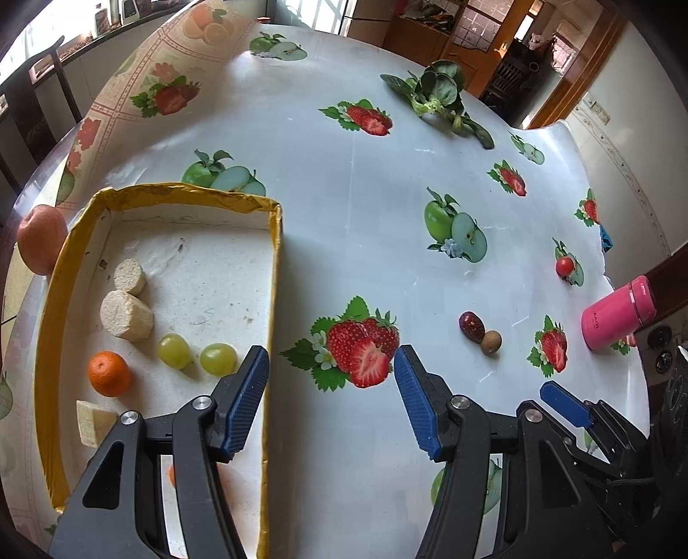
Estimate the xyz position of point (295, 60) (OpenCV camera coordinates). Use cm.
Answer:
(-5.0, -31.7, 27.9)

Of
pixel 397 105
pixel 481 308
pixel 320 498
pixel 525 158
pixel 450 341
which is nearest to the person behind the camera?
pixel 320 498

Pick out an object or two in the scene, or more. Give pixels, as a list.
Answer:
- mandarin (109, 373)
- yellow-edged tray (271, 301)

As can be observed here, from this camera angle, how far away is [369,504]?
14.9cm

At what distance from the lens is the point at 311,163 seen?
24.9 cm

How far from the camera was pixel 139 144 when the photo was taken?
0.220m

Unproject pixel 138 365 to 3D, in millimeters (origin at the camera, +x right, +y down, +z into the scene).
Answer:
(-151, 65, 161)

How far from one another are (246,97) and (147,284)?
24.0cm

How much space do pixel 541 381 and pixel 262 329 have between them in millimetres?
299

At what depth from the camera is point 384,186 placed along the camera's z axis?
260 mm

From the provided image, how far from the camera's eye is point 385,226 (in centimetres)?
24.9

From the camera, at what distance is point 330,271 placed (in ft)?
0.739

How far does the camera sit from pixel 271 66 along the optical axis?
26.8 centimetres

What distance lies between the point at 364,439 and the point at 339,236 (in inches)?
6.81

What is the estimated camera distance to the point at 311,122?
0.259 metres

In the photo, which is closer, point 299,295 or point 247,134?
point 299,295

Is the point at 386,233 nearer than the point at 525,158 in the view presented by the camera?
Yes

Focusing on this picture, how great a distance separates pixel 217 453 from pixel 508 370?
268mm
